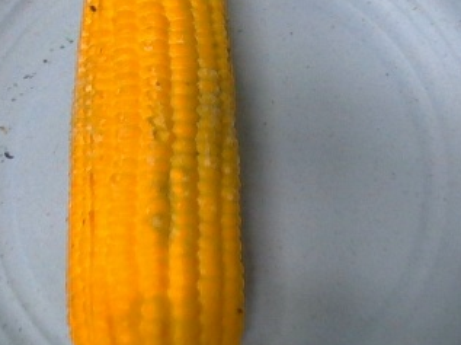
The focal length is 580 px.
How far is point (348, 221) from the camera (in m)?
0.20
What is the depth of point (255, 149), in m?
0.20
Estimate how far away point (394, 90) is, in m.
0.21
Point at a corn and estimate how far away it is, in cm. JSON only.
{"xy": [156, 274], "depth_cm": 15.3}
